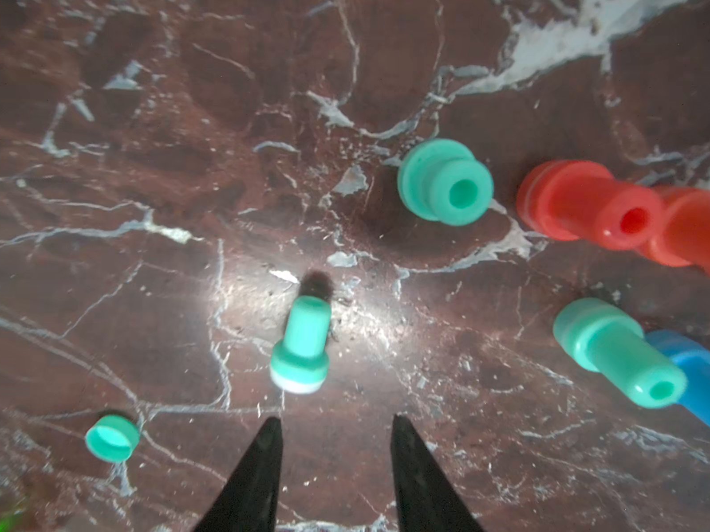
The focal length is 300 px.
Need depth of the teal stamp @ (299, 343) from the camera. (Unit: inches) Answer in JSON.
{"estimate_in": 5.0}
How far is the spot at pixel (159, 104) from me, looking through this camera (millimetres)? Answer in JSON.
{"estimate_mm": 109}
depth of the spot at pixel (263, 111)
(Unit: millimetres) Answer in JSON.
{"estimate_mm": 111}
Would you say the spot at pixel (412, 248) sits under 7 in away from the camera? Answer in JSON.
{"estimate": true}
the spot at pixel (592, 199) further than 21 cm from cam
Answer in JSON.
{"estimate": false}
